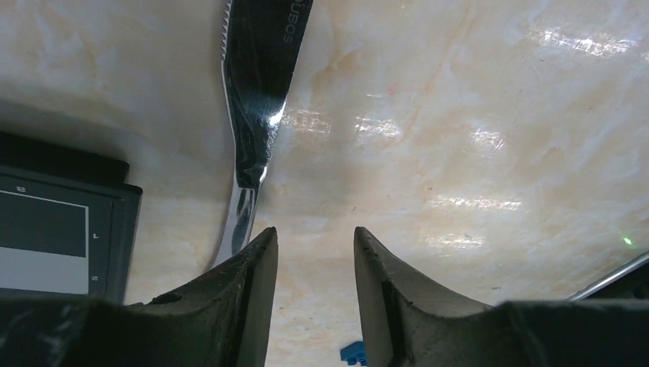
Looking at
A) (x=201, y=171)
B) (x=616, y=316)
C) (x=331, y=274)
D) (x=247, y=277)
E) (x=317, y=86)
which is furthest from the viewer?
(x=331, y=274)

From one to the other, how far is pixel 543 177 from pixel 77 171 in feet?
0.63

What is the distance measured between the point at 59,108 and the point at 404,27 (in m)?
0.11

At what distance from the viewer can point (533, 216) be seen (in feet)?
0.60

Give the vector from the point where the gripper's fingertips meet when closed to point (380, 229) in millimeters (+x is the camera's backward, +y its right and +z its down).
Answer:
(-29, 34, 3)

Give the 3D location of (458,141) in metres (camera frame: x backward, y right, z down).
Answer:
(-0.135, 0.055, -0.018)

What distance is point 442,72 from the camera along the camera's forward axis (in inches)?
4.37

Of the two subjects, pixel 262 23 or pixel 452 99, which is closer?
pixel 262 23

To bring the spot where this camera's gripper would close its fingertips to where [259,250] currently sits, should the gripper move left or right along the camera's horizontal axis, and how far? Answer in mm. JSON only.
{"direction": "left", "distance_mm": 17}

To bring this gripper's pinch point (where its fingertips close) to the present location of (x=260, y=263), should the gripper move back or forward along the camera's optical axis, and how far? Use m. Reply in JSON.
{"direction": "back", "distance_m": 0.048}

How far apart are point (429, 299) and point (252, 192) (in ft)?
0.30

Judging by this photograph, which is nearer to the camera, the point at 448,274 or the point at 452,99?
the point at 452,99

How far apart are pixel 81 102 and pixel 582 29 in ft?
0.53

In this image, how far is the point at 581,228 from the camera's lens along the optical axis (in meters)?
0.20

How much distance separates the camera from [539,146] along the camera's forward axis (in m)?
0.14

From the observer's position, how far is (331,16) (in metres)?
0.09

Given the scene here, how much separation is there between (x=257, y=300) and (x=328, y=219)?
7.5 cm

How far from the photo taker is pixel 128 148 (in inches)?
4.81

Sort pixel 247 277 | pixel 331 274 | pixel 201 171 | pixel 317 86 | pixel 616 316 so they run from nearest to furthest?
pixel 616 316
pixel 247 277
pixel 317 86
pixel 201 171
pixel 331 274

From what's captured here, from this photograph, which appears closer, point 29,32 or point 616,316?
point 616,316

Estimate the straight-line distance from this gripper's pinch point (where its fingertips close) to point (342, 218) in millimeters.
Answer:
23

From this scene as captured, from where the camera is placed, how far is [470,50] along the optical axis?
0.11 metres

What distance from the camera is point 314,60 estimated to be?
0.10 meters

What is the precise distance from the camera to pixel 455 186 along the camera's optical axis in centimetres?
15.7

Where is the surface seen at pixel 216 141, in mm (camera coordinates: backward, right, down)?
(-124, -41, -16)

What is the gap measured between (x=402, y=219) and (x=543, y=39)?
0.10 metres

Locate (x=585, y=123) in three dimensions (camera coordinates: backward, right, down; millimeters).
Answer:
(-134, 107, -26)
